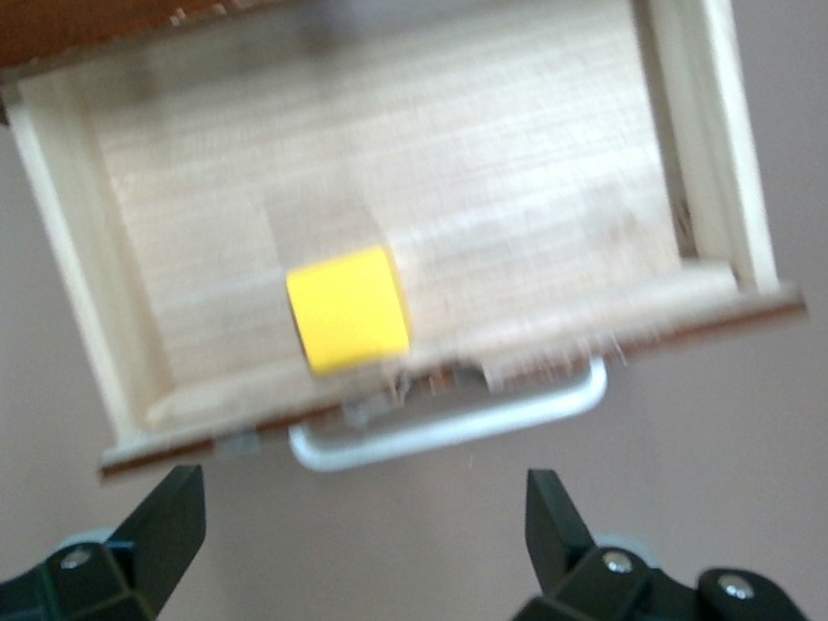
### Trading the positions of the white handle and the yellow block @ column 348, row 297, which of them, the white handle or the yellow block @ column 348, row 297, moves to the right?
the yellow block

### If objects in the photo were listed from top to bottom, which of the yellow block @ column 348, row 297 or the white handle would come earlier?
the yellow block

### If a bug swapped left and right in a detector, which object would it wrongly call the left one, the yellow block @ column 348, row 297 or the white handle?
the white handle

